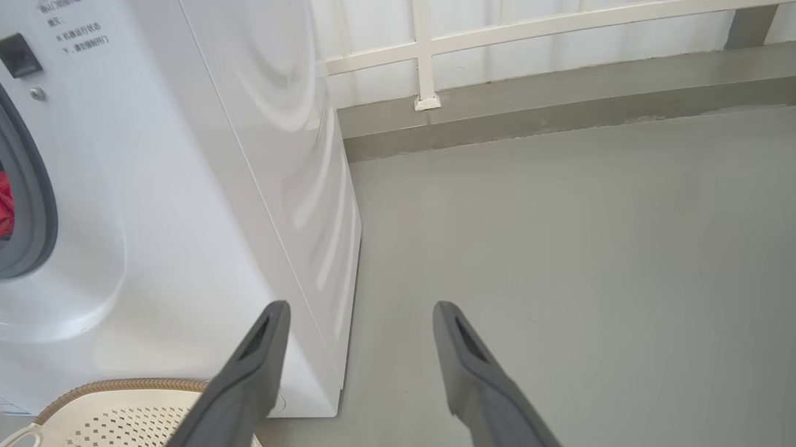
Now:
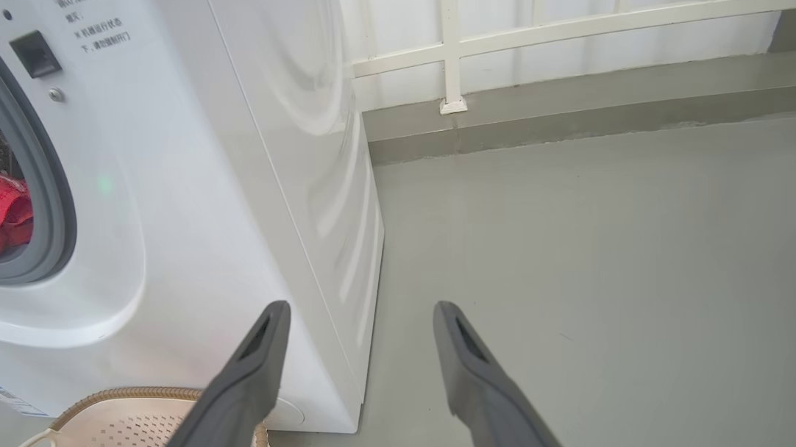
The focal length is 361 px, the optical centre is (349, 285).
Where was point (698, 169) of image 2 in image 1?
[657, 161]
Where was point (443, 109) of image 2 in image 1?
[417, 106]
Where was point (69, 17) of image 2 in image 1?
[51, 21]
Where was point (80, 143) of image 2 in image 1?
[61, 140]
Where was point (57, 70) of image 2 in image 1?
[38, 70]
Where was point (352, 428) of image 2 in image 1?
[331, 413]
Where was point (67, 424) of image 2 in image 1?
[51, 418]
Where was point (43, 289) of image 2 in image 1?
[24, 284]
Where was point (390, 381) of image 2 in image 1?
[368, 368]
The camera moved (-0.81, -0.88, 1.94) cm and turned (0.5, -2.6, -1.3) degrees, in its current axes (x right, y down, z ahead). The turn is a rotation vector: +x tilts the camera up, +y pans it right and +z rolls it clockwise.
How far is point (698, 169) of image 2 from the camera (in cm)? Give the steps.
In image 1: (657, 161)
Lens distortion: too large to triangulate
Depth ≈ 72.0 cm
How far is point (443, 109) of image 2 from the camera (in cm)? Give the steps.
In image 1: (417, 106)
Lens distortion: small
Without the rotation = (417, 106) rotated by (-0.5, 2.6, 1.3) degrees = (438, 110)
Parallax in x = 438 - 443 = -5 px, too small to triangulate
Depth ≈ 103.5 cm
